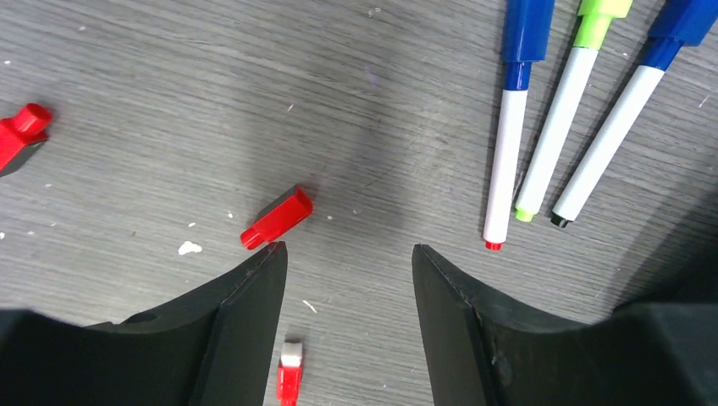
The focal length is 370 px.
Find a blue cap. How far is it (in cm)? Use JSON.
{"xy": [532, 44], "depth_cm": 13.0}
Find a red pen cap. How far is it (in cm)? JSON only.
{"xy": [288, 211], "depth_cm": 15.5}
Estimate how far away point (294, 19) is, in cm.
13.5
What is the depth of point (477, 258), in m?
0.179
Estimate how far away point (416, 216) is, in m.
0.168
